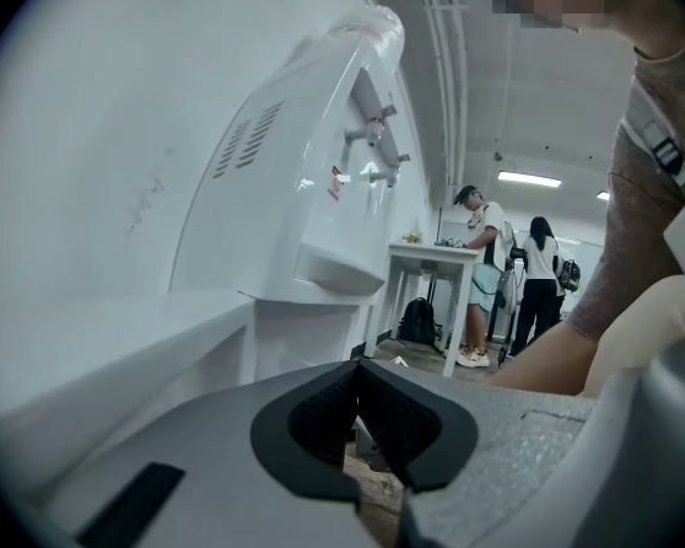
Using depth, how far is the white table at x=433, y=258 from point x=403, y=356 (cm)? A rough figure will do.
80 centimeters
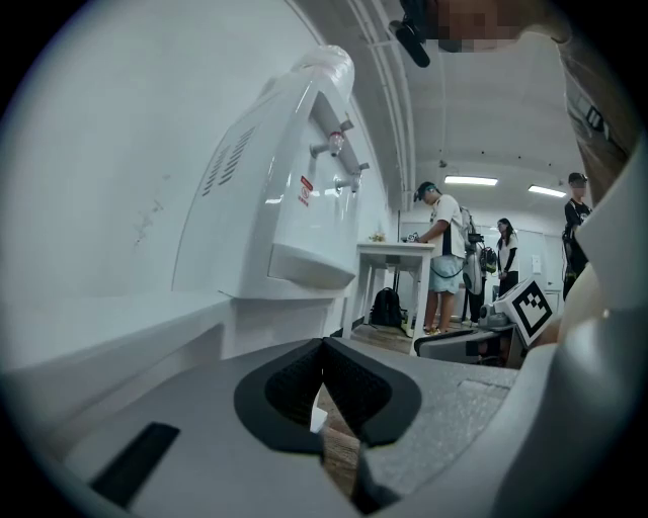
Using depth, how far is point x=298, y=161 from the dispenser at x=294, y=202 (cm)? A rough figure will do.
7 centimeters
